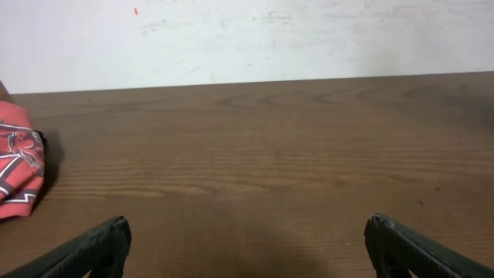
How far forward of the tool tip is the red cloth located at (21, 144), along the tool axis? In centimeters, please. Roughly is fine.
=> 22
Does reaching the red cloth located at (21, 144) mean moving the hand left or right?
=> left
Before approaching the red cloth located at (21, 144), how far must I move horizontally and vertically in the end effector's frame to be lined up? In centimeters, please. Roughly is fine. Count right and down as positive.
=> (-30, 8)
